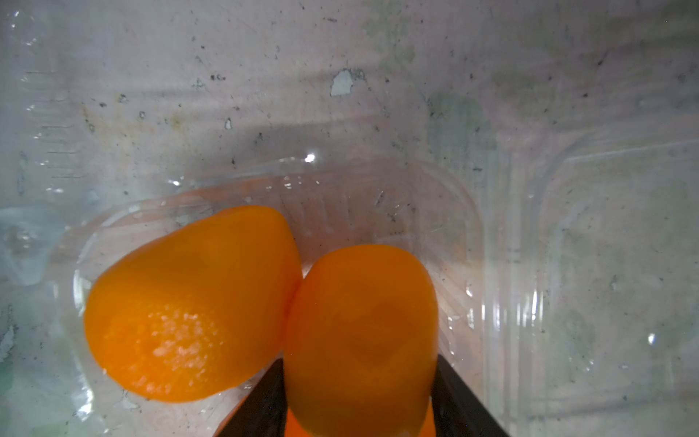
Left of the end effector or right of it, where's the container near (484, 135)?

right

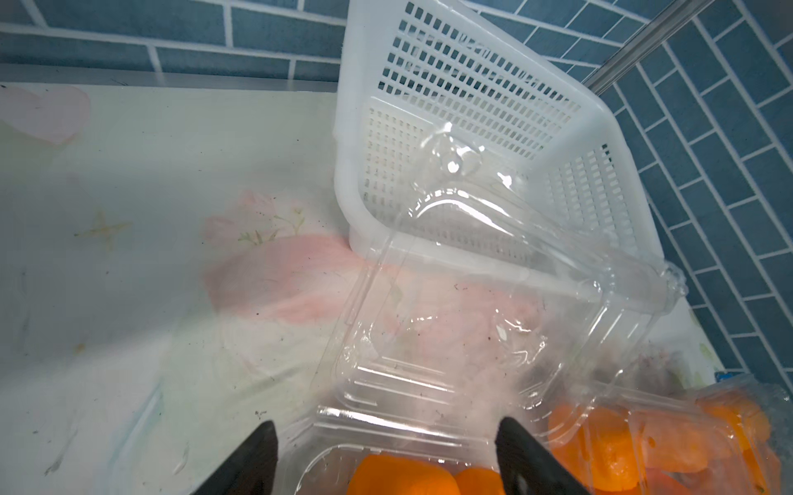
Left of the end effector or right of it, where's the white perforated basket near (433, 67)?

right

